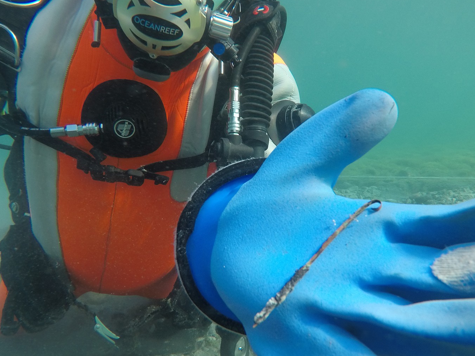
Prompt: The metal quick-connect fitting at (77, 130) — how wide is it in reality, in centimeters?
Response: 1.5

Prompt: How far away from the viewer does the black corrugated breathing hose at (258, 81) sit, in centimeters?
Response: 45.9

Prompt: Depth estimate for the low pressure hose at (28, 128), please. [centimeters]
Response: 42.8

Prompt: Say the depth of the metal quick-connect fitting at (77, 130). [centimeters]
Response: 41.0

